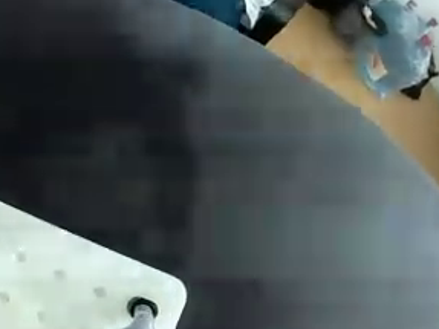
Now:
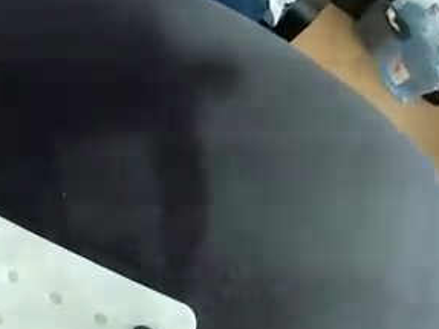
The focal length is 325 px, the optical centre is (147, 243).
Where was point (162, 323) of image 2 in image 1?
[157, 294]
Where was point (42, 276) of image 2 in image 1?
[47, 255]
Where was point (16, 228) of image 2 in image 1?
[21, 214]
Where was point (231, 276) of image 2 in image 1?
[217, 252]
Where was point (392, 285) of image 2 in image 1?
[368, 261]
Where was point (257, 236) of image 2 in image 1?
[238, 217]
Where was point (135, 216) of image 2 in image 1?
[128, 201]
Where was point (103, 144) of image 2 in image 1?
[97, 138]
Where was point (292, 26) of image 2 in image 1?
[269, 28]
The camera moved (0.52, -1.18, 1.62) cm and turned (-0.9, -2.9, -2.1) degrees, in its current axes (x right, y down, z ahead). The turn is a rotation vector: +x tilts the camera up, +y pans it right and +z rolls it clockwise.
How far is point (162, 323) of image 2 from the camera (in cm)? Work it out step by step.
Match in image 1: (157, 294)
Lens distortion: small
Corrected for the turn = (157, 294) rotated by (0.9, 2.9, 2.1) degrees = (172, 290)
Disparity in y = 290 − 323 = -33 px
Pixels from centre = 290 − 243 = 47 px
Depth = (focal length × move down − pixels from centre × move ahead) / disparity = (325 × (-1.18) − 47 × 1.62) / (-33) = (-383.5 − 76.14) / (-33) = -459.64 / (-33) = 13.9 cm
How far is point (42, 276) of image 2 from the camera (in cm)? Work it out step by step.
Match in image 1: (47, 255)
Lens distortion: too large to triangulate
Estimated depth ≈ 12.9 cm
